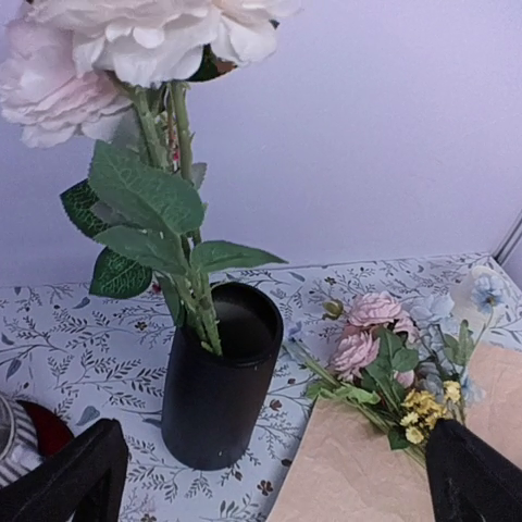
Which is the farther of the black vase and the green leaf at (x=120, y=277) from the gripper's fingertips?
the black vase
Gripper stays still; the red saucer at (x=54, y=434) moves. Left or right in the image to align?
right
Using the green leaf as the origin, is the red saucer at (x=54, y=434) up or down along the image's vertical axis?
down
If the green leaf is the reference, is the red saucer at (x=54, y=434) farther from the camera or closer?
farther
